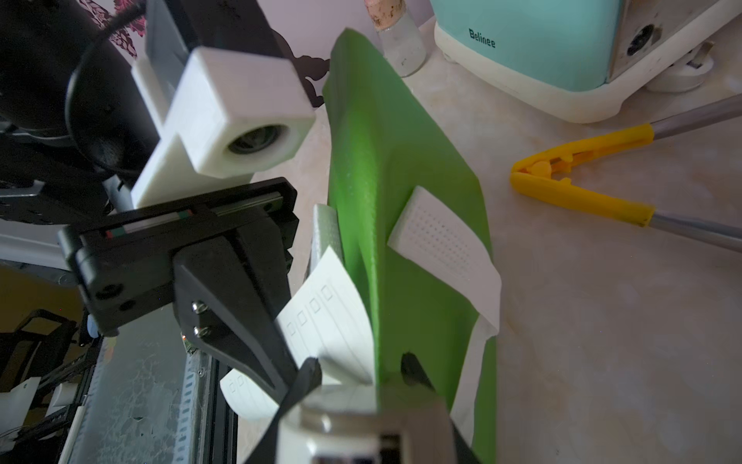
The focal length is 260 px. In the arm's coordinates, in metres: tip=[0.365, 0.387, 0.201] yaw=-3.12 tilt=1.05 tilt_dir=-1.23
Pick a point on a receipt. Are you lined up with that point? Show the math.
Receipt: pixel (325, 321)
Spot straight below the gripper: (364, 373)
Error right in the image ≈ -0.007 m
Error up in the image ≈ 0.015 m
Image right, in the arm's axes = (cos(yaw), sin(yaw)) = (cos(-3.12), sin(-3.12)) = (-1.000, -0.022)
Image up, in the arm's axes = (-sin(yaw), cos(yaw)) = (0.022, -1.000)
Move = error right × image right + error up × image up = -0.007 × (-1.000, -0.022) + 0.015 × (0.022, -1.000) = (0.007, -0.015) m
New position = tip + move = (0.365, 0.387) + (0.007, -0.015) = (0.372, 0.372) m
Distance to move = √(0.007² + (-0.015)²) = 0.017 m
Lined up (within 0.02 m)? 0.017 < 0.02, so yes
